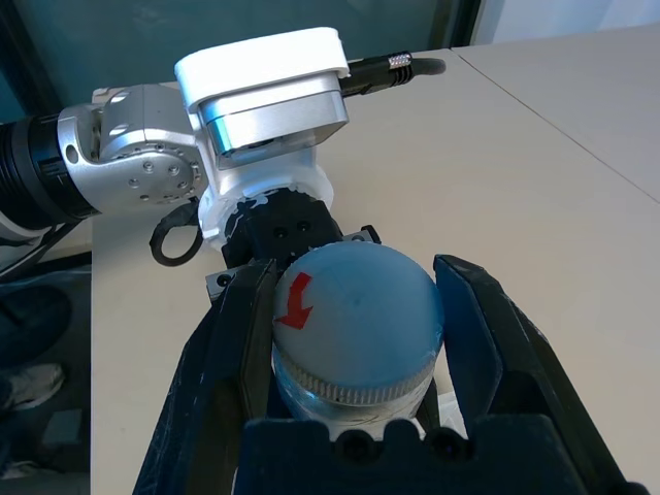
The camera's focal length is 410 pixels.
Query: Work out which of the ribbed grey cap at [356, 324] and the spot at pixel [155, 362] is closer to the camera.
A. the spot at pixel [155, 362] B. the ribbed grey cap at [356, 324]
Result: B.
